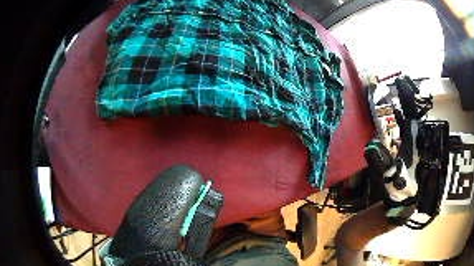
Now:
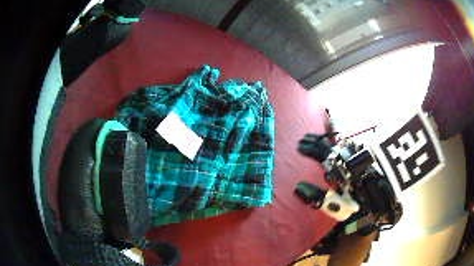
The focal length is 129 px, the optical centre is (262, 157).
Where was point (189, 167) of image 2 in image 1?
moved
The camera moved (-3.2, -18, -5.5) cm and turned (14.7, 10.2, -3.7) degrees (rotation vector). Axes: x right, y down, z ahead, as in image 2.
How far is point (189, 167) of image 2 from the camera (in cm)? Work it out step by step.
Match in image 1: it moved, so can't triangulate
Depth by eye ≈ 15.6 cm
